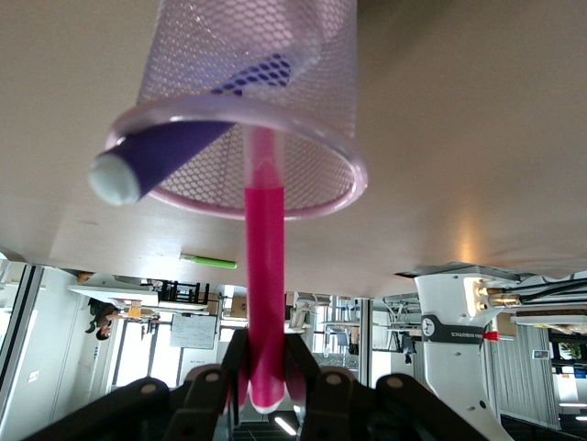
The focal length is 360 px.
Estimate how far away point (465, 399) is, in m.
0.691
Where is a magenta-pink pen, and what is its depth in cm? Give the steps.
Position in the image: (265, 277)
Opposite edges: (248, 269), (284, 269)
Span in pixels = 284 - 248 = 36 px
True span ~ 1.3 cm
Depth = focal length * true span / span in pixels = 360 * 1.3 / 36 = 13.0 cm
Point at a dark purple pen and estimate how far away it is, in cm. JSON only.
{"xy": [175, 147], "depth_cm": 10.3}
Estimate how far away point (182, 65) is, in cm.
10.9
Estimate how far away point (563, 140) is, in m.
0.253
